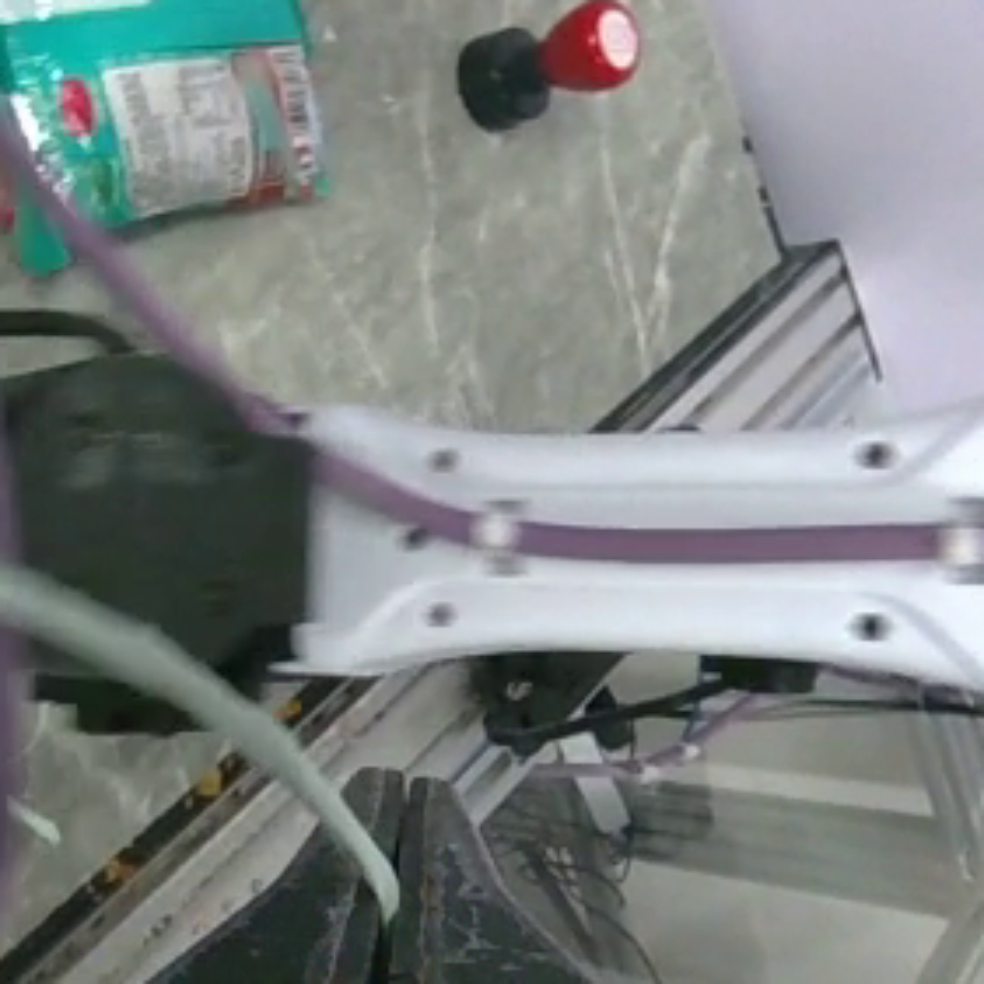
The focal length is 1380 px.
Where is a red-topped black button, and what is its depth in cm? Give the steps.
Pixel: (558, 57)
Opposite edges: (460, 97), (636, 26)
Size in pixels = sqrt((636 - 460)^2 + (97 - 26)^2) = 190 px
True size: about 8.3 cm
Distance from the camera = focal length * true size / size in pixels = 1380 * 8.3 / 190 = 60.3 cm
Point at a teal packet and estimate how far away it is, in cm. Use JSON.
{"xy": [127, 15], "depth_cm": 44.4}
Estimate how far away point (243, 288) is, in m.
0.52
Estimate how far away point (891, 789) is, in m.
1.07
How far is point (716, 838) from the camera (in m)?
1.28
